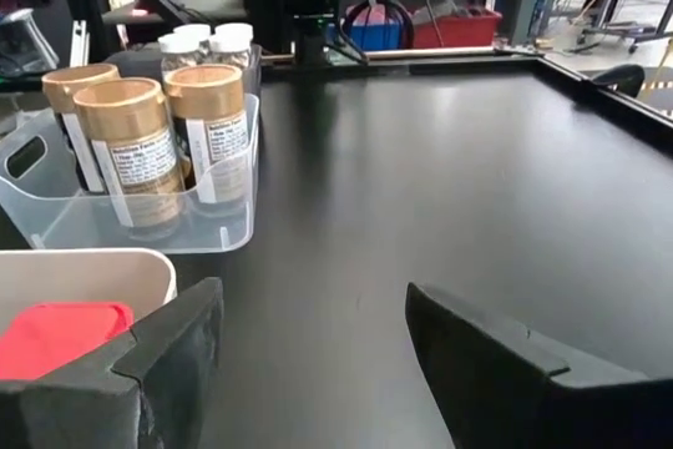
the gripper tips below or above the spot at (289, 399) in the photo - above
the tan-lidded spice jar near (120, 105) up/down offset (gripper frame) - up by 4cm
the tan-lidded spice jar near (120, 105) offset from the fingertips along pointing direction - 17cm
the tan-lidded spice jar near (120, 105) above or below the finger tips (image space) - above
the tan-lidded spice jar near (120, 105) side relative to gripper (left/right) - left
